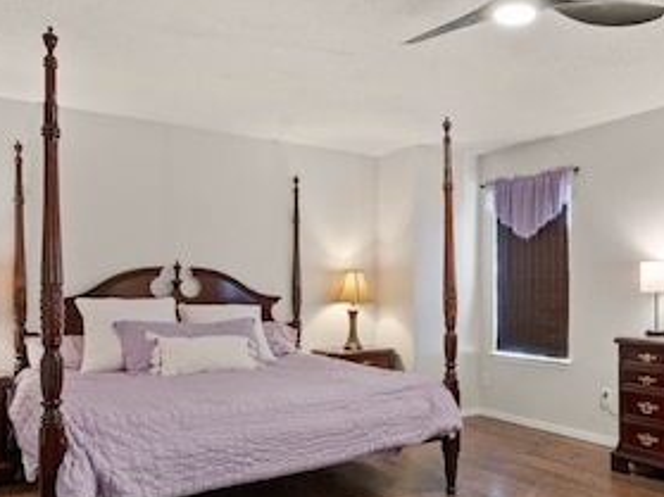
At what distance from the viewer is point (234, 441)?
297 cm

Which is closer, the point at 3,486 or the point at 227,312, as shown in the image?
the point at 3,486

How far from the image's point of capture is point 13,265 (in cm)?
483

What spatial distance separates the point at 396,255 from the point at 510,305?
1.16m

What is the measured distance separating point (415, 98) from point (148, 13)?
181cm

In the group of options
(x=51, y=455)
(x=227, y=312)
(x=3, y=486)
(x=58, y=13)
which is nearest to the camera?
(x=51, y=455)

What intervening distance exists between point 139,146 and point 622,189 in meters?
3.72

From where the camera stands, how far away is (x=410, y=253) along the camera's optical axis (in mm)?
5730

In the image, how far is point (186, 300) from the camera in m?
5.26

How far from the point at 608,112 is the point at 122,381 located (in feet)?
12.4

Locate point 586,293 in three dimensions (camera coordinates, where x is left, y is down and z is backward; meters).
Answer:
(-2.08, 0.36, -4.87)

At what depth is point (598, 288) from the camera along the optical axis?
4771 millimetres

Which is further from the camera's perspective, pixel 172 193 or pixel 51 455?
pixel 172 193

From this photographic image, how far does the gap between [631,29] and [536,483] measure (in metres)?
2.65

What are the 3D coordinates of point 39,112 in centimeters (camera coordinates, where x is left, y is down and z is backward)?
(200, -94, -503)

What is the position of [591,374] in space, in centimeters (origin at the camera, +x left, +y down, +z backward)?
(-208, 100, -474)

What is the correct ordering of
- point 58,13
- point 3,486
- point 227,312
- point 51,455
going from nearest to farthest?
point 51,455, point 58,13, point 3,486, point 227,312

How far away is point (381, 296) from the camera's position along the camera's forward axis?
20.0ft

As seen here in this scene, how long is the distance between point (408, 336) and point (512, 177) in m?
1.72

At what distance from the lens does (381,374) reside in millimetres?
3798

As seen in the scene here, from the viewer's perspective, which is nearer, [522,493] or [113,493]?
[113,493]

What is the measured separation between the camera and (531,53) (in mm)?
3483

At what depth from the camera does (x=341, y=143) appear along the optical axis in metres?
5.85
